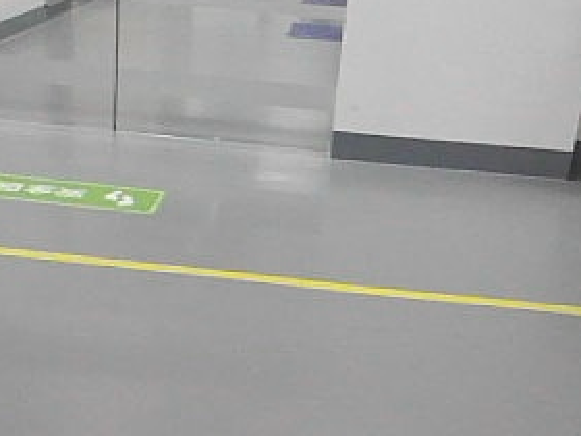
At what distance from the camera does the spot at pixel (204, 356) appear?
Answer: It's about 2.267 metres away.
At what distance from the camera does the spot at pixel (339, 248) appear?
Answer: It's about 3.044 metres away.
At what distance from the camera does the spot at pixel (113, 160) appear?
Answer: It's about 3.776 metres away.
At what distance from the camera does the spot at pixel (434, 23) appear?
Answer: It's about 3.999 metres away.
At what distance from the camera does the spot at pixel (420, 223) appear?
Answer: It's about 3.350 metres away.
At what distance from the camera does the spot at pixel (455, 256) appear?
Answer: It's about 3.071 metres away.
